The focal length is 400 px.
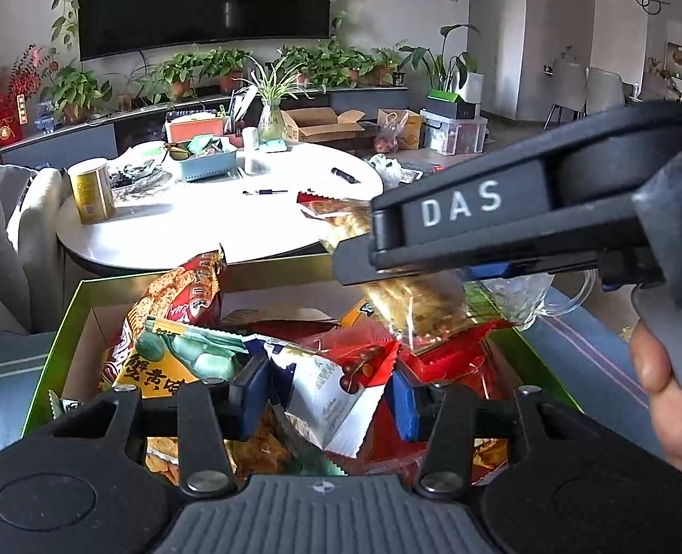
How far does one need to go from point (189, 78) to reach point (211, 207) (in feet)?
5.267

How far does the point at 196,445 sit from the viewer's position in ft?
0.234

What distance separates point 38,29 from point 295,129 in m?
1.640

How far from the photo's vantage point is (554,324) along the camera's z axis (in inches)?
13.04

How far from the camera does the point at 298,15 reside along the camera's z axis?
7.071 feet

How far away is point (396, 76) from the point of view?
2.606m

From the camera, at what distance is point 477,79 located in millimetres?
2773

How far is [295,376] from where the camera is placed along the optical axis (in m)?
0.134

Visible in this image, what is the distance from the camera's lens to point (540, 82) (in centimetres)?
362.2

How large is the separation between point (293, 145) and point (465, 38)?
2.630 meters

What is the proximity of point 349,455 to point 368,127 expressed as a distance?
2481mm

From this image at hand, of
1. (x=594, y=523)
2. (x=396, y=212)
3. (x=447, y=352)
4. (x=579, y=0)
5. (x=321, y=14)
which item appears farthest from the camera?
(x=579, y=0)

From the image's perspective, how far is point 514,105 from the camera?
3624mm

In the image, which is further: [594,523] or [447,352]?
[447,352]

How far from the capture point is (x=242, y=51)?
2036 mm

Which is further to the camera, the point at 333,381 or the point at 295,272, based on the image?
the point at 295,272

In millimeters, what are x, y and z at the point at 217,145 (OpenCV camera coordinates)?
(-318, -339, 960)

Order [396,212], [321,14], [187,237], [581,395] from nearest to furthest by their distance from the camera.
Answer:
[396,212]
[581,395]
[187,237]
[321,14]

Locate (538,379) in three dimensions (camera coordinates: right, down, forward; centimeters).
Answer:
(11.0, 5.7, 19.9)

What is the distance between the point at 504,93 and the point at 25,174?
4245 millimetres

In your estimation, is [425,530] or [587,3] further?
[587,3]

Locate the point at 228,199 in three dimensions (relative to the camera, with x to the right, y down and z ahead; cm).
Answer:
(-23.0, -16.0, 79.1)
